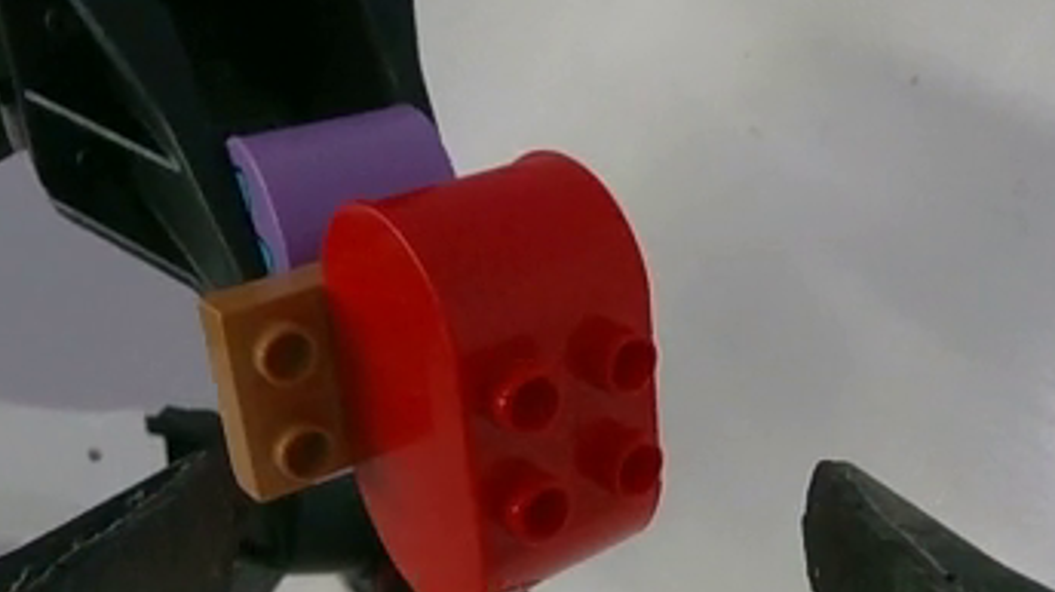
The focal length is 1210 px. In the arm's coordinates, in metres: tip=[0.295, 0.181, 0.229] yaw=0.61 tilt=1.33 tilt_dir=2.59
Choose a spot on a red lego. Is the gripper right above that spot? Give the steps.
Red lego: pixel (492, 302)
Going straight down, the gripper lands at: (548, 479)
Error right in the picture ~ 0.004 m
Error up in the picture ~ 0.020 m
Picture right, in the arm's axes = (cos(yaw), sin(yaw)) = (cos(0.61), sin(0.61)) = (0.820, 0.573)
Picture up, in the arm's axes = (-sin(yaw), cos(yaw)) = (-0.573, 0.820)
Move = error right * picture right + error up * picture up = 0.004 * (0.820, 0.573) + 0.020 * (-0.573, 0.820) = (-0.008, 0.019) m
New position = tip + move = (0.295, 0.181) + (-0.008, 0.019) = (0.287, 0.200) m
Distance to move = sqrt((-0.008)**2 + 0.019**2) = 0.021 m
Lined up (within 0.02 m)? 0.021 >= 0.02, so no
